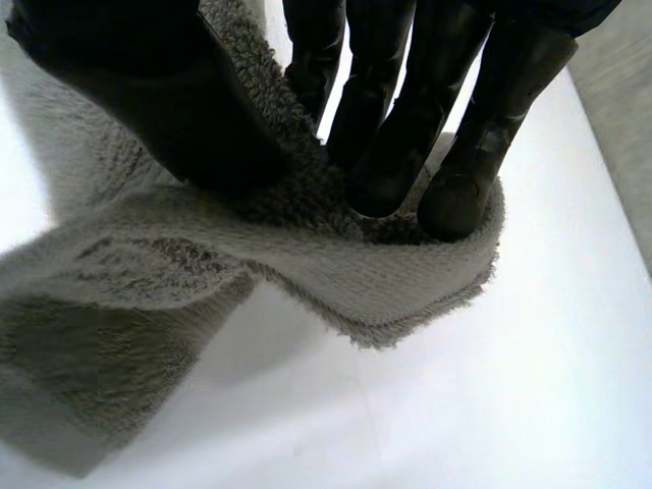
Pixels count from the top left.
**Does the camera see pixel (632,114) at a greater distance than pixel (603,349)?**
Yes.

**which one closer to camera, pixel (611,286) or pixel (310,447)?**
pixel (310,447)

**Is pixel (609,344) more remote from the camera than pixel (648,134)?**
No.

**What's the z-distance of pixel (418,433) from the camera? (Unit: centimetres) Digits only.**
29.0

